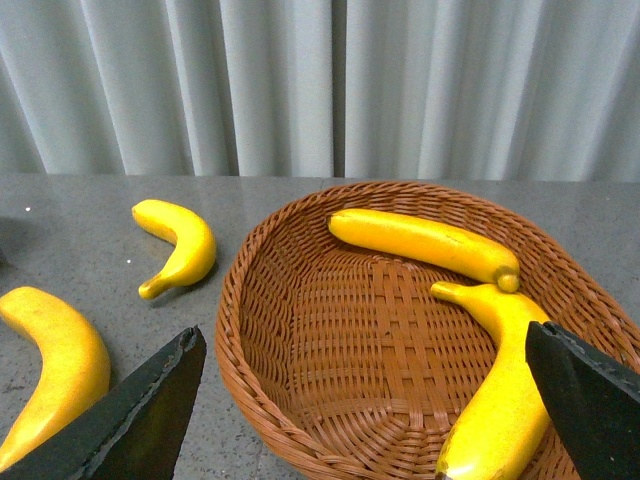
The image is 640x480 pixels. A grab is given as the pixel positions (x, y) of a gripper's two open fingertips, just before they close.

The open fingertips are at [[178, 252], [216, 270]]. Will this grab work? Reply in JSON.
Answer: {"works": false, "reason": "finger_hits_object"}

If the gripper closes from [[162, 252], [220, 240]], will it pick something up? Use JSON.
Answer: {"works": true}

